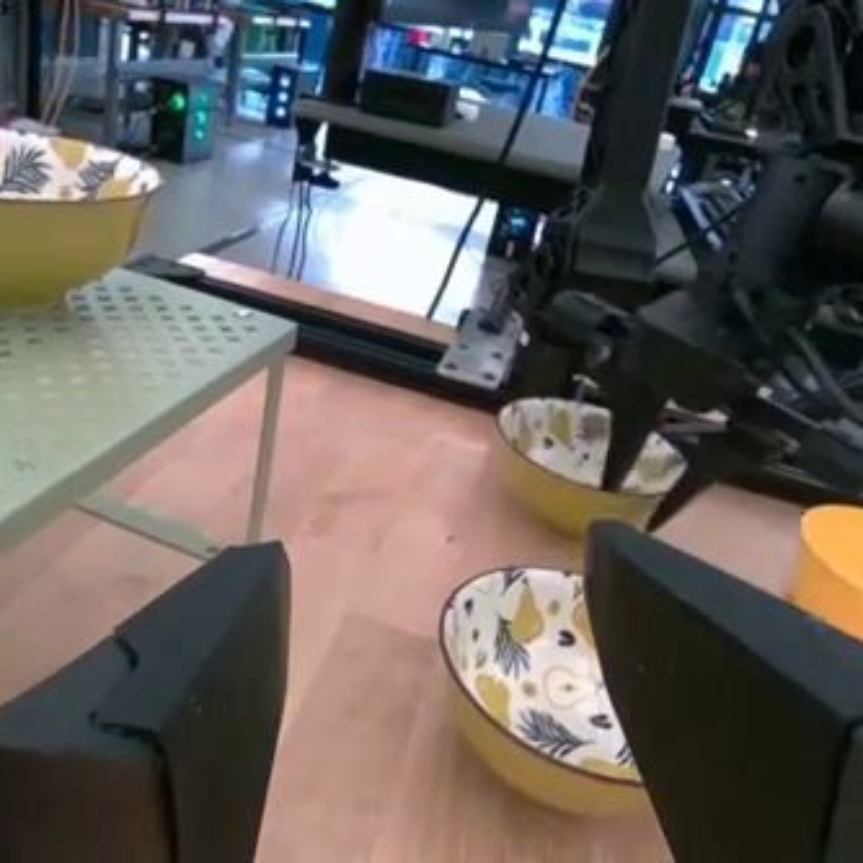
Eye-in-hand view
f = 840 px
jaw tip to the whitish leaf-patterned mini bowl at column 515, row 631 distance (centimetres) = 29
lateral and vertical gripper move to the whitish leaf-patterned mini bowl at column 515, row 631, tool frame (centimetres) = right by 6, then down by 17
